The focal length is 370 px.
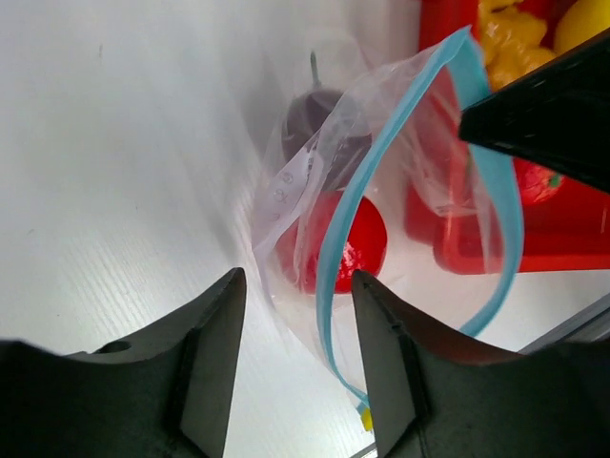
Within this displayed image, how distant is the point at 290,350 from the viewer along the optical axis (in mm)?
317

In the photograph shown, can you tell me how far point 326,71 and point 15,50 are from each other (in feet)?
0.70

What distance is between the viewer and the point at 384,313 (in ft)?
0.32

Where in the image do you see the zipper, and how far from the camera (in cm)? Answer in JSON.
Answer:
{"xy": [498, 191], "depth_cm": 15.7}

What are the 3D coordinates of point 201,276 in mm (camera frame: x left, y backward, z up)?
(81, -287, -34)

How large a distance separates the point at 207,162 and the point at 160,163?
3.3 centimetres

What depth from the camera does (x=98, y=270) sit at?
26.4 centimetres

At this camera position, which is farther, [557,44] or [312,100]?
[557,44]

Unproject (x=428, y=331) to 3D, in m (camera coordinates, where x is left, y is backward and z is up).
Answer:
(-0.029, -0.087, -0.023)

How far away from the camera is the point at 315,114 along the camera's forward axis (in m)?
0.30

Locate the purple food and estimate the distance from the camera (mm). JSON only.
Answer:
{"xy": [310, 114], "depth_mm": 299}

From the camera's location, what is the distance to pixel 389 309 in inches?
4.01

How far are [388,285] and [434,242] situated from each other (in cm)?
8.2

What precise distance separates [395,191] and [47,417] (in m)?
0.32

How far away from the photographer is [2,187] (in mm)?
241

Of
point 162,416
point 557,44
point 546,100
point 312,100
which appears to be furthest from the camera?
point 557,44

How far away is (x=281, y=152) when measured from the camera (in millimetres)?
296

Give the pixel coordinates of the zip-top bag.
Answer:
(286,191)

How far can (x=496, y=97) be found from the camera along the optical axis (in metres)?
0.13

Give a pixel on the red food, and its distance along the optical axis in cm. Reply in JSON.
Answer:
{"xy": [357, 239], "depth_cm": 24.0}

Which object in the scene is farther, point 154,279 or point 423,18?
point 423,18
